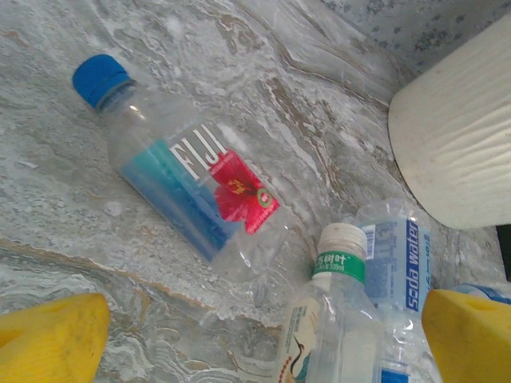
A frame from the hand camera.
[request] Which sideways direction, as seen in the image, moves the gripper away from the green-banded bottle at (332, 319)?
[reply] left
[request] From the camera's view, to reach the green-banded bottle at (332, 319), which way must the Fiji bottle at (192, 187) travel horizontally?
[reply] right
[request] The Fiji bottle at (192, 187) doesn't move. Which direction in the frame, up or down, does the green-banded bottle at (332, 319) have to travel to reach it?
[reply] up
